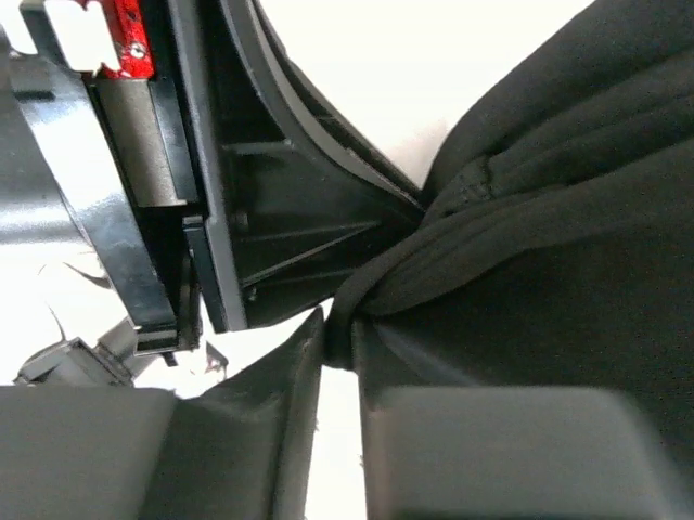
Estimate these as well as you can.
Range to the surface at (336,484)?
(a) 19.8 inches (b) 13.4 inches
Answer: a
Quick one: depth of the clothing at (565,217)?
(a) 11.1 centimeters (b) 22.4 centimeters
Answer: a
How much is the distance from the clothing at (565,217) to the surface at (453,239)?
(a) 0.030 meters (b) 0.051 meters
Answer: a
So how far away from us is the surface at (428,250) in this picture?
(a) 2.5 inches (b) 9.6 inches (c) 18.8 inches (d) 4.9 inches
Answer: d
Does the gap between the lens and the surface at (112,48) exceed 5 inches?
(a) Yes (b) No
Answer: b
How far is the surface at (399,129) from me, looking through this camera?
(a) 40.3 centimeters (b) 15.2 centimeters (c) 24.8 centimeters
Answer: b
